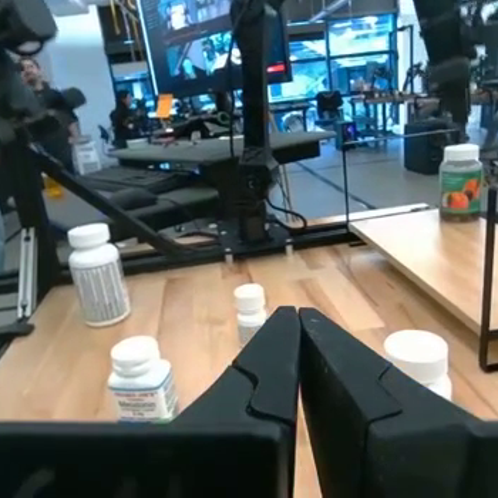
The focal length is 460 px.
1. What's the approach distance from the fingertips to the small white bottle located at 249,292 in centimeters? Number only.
36.3
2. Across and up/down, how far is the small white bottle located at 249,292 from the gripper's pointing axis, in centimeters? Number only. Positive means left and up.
1.9, -17.2
